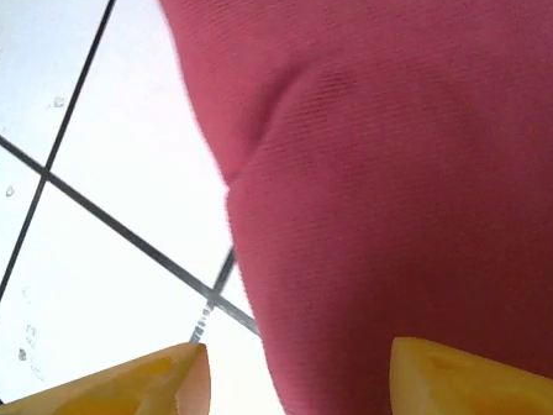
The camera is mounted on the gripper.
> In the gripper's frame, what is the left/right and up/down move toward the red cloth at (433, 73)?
Right 3.5 cm and up 4.3 cm
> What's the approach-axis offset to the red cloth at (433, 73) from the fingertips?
5.5 cm
